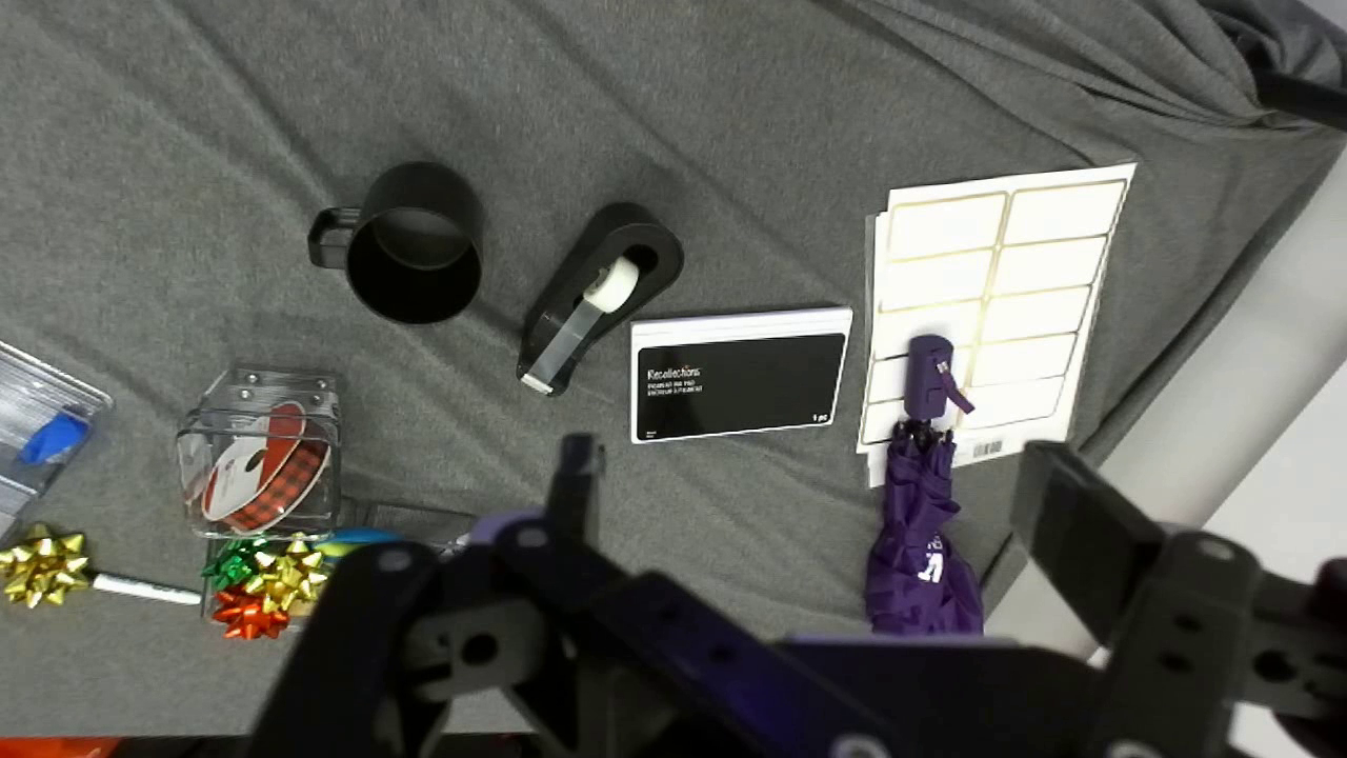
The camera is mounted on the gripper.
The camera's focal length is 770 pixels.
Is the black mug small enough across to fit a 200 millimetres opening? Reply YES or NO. YES.
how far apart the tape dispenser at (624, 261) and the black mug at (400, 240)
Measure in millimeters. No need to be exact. 163 millimetres.
